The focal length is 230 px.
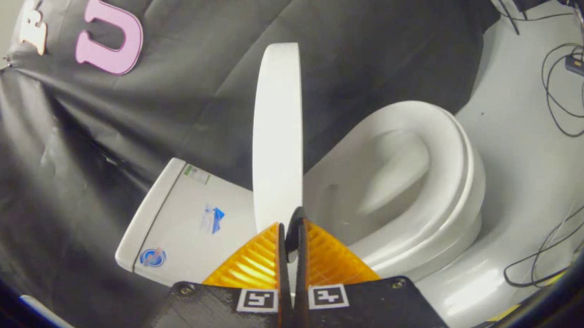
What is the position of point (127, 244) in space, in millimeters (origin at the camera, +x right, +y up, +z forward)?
(-300, -183, 332)

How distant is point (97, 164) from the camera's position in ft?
2.11

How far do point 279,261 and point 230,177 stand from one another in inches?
32.24

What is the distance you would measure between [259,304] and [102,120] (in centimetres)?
94.1

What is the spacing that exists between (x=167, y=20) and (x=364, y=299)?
78.4 centimetres

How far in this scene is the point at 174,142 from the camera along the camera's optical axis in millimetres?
773

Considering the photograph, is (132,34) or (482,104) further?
(482,104)

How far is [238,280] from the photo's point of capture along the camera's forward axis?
9.2cm

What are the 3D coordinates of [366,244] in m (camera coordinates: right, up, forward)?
(0.114, -0.145, 0.331)

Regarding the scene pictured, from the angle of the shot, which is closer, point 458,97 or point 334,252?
point 334,252

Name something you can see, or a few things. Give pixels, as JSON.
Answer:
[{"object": "raised toilet lid", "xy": [277, 127]}]

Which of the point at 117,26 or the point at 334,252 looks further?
the point at 117,26

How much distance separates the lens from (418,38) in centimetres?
53.5

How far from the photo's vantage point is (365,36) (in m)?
0.54

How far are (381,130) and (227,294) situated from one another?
401 millimetres

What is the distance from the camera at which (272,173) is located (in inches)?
6.08

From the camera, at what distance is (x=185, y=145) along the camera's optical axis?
2.588 feet

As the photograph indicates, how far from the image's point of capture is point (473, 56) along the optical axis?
56.2cm
